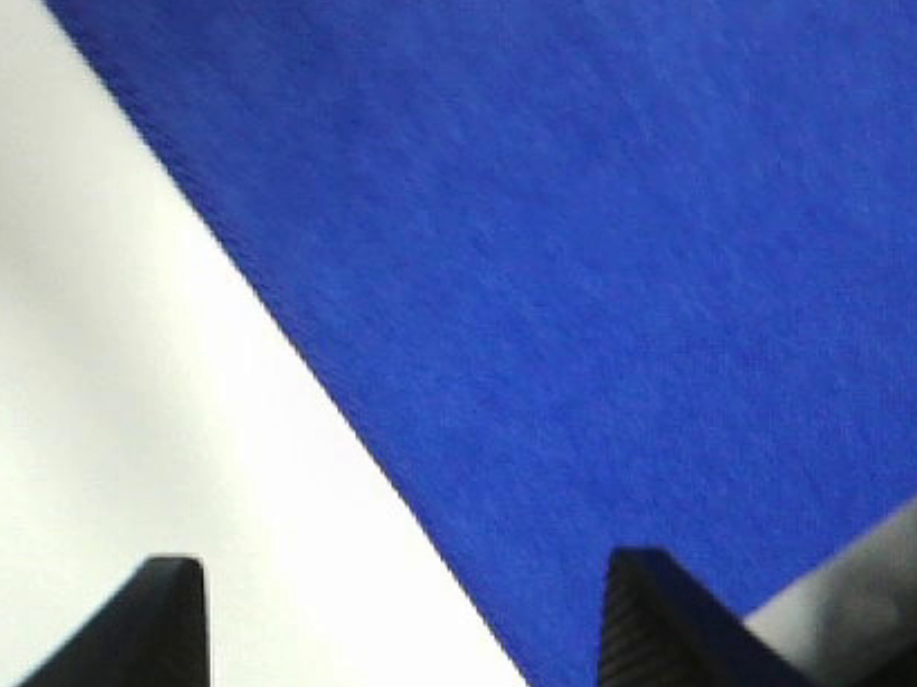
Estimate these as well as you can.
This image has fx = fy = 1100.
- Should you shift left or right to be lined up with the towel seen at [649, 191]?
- right
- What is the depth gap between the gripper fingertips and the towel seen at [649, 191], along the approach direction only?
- 15.1 cm
